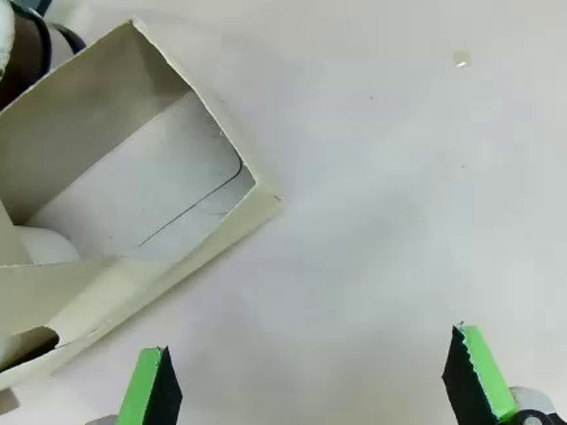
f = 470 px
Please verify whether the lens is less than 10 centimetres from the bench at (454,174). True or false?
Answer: False.
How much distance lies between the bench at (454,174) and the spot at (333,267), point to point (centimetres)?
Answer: Roughly 7.9 centimetres in a straight line.
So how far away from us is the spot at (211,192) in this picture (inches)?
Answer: Close to 9.9 inches.
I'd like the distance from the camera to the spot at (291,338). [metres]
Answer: Roughly 0.236 metres from the viewpoint.
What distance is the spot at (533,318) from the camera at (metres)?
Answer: Maybe 0.218 metres.
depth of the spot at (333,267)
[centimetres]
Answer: That's 23.7 centimetres.
